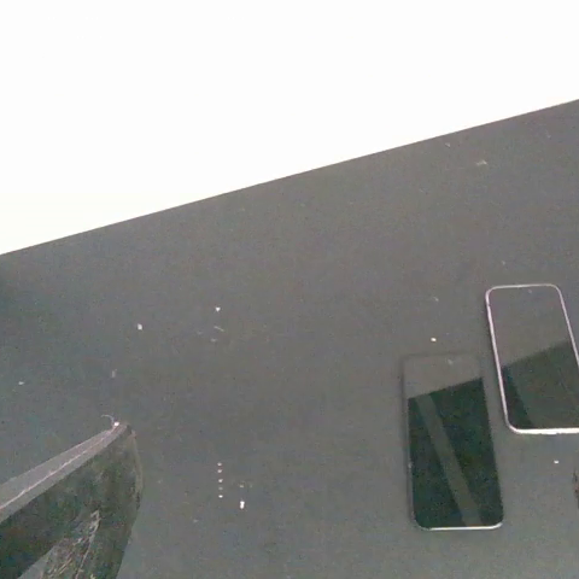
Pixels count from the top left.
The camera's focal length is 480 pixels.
Prompt: Can the hand, opened 0.04 m, get around the phone near (544, 395)? Yes or no?
Response: no

Prompt: Depth of the phone near (544, 395) from the viewer?
Response: 0.406 m

